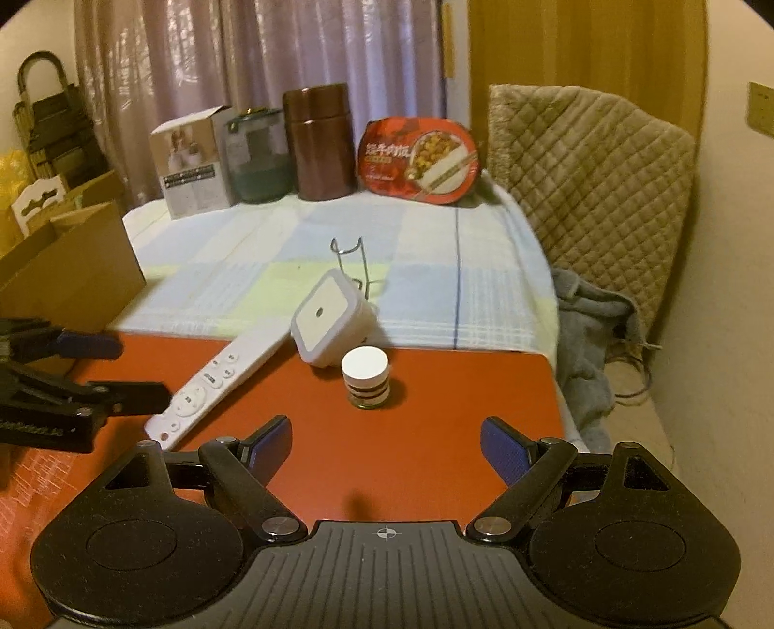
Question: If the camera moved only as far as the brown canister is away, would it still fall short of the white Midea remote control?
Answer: No

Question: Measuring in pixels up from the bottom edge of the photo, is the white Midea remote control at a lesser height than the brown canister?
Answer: Yes

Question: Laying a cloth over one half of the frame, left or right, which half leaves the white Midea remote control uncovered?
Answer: Right

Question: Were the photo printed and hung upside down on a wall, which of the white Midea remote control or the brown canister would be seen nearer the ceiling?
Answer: The white Midea remote control

